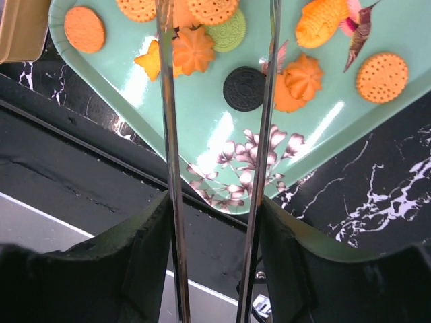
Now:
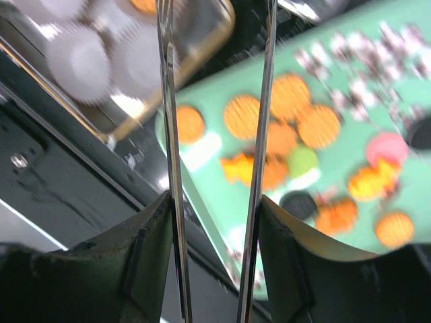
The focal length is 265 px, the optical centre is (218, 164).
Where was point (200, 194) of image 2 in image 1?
[136, 110]
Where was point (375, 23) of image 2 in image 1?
out of view
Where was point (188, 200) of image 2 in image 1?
[128, 122]
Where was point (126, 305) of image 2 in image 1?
on the gripper
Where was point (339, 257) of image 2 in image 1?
on the gripper
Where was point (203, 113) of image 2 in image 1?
[95, 8]
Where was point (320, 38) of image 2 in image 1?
out of view
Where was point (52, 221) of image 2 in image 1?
[16, 186]
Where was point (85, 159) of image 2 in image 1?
[20, 112]
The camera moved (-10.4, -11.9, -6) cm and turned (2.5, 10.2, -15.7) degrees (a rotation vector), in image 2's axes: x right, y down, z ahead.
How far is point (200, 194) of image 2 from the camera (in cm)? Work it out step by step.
Same point in image 1: (136, 110)
Lens distortion: small
Without the rotation = (136, 110) rotated by (-2.5, -10.2, 15.7) degrees = (100, 91)
Disparity in y = 91 − 194 = -103 px
Pixels from centre = 91 − 164 = -73 px
Depth = (focal length × move down − pixels from centre × move ahead) ÷ disparity = (265 × (-11.9) − (-73) × (-6)) ÷ (-103) = (-3153.5 − 438) ÷ (-103) = -3591.5 ÷ (-103) = 34.9 cm
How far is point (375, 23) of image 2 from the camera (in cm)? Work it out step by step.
Same point in image 1: out of view, so can't triangulate
Depth by eye ≈ 27.5 cm
